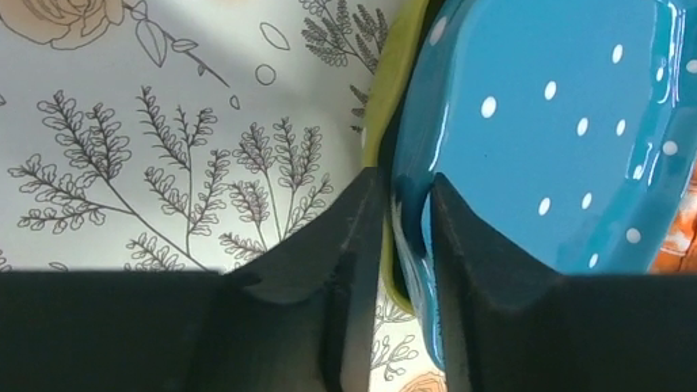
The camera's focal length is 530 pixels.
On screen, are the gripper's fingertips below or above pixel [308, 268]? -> above
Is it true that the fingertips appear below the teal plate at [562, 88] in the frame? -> yes
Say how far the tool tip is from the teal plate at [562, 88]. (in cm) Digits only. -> 7.8
